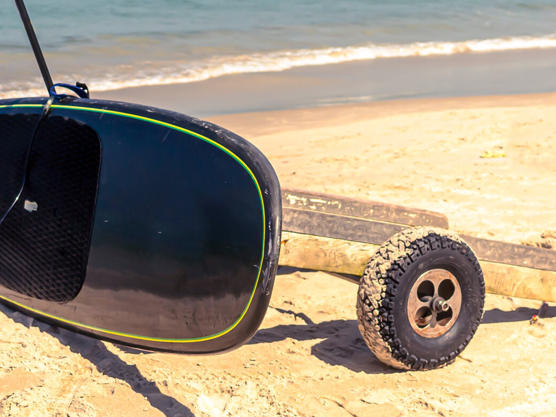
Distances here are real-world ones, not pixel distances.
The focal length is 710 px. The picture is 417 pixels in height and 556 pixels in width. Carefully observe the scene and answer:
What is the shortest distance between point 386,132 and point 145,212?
5689 millimetres

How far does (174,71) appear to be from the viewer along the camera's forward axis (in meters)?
12.0

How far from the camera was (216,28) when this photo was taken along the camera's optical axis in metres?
16.3

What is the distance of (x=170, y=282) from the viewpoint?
2836 mm

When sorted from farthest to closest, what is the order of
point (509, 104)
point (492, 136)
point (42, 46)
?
point (42, 46), point (509, 104), point (492, 136)

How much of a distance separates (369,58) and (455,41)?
3.16 metres

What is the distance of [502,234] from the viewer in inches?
197

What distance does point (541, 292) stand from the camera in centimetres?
350

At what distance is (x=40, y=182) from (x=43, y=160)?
106 mm

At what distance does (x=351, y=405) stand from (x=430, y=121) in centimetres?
630

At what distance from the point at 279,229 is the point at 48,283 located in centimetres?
123

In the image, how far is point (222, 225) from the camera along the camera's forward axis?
273 cm

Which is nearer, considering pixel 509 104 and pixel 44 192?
pixel 44 192

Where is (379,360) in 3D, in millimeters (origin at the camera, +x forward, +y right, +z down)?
(3282, 455, 693)

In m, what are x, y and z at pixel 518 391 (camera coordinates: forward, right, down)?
(3.13, 1.01, 0.78)

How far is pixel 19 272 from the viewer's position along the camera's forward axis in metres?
3.31

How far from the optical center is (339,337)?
11.5 ft

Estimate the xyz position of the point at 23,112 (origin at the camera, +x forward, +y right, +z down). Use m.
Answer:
(3.31, -1.23, -0.47)

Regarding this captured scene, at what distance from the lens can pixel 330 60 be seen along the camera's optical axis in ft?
44.9

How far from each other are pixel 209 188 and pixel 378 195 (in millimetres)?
3299

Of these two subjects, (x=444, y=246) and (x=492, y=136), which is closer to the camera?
(x=444, y=246)

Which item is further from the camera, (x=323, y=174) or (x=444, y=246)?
(x=323, y=174)

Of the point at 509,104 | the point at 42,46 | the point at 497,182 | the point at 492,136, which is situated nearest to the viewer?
the point at 497,182
